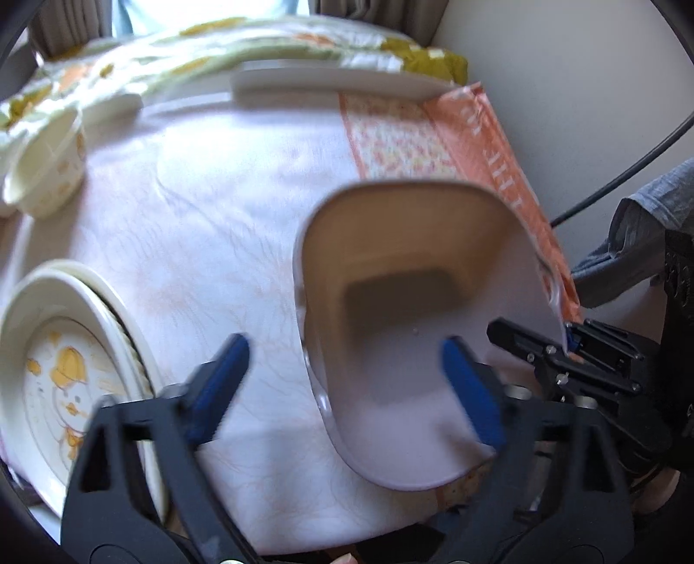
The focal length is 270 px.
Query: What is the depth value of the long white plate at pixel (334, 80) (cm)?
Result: 23.4
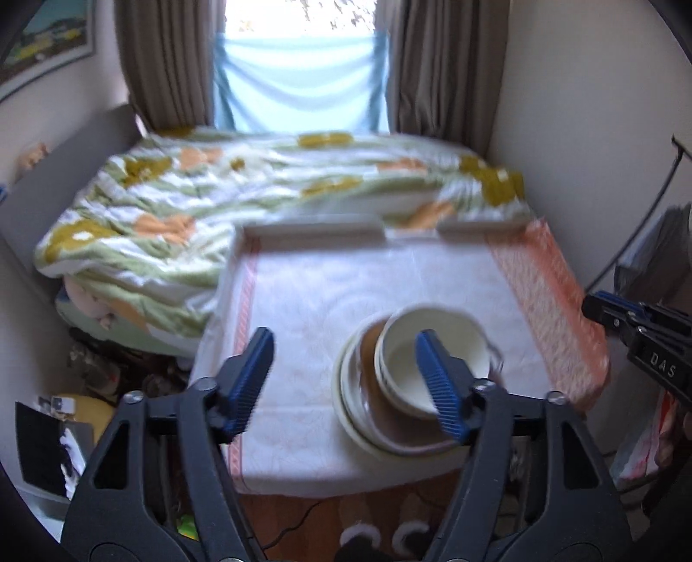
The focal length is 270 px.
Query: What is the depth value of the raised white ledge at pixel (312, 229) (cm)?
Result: 47.4
